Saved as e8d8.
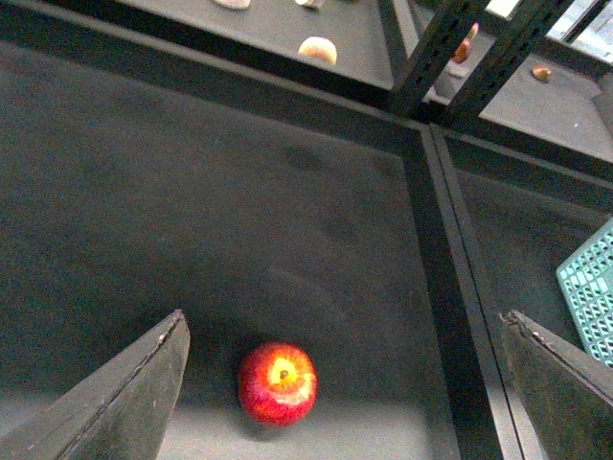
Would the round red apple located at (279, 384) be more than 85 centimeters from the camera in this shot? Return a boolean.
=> False
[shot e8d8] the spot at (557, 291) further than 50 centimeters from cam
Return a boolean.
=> True
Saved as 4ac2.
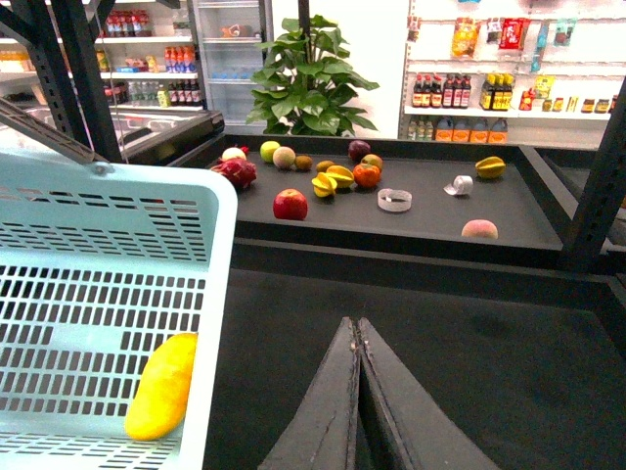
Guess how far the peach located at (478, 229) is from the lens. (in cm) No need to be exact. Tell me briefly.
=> Somewhere near 90 centimeters.
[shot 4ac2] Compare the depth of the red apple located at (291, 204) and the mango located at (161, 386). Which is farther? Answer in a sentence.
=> The red apple sits farther back.
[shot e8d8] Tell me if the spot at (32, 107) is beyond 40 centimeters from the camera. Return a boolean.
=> True
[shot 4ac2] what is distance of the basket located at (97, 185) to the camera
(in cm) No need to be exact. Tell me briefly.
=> Approximately 37 centimeters.
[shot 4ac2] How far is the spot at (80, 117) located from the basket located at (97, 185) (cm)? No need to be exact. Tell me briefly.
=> approx 59 centimeters
